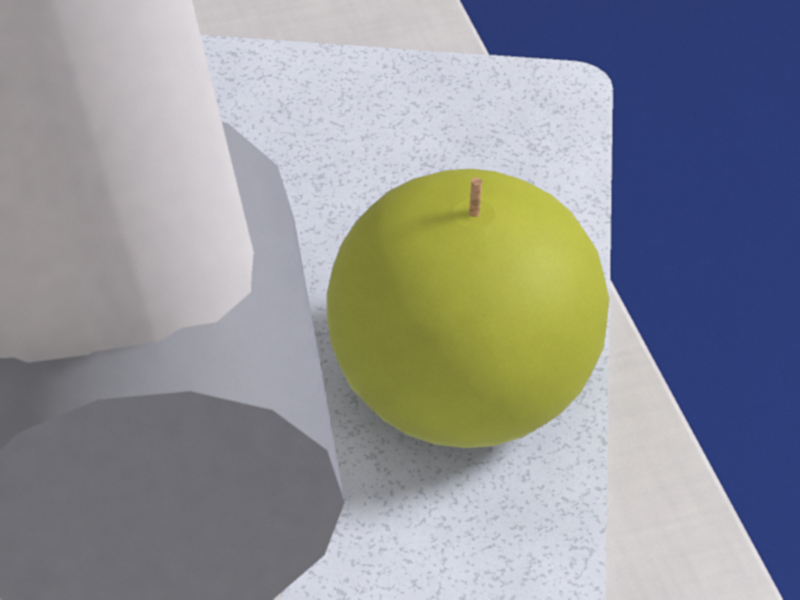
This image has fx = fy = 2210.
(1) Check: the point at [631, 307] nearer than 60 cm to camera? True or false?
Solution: false
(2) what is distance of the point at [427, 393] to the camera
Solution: roughly 50.8 cm
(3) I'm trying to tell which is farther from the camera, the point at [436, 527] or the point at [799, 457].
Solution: the point at [799, 457]
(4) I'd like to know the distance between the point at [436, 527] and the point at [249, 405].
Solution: roughly 23.5 cm
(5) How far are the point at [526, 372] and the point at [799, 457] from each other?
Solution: roughly 87.0 cm
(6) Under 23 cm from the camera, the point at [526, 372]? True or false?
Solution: false
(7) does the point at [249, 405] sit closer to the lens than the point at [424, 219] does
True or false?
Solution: true
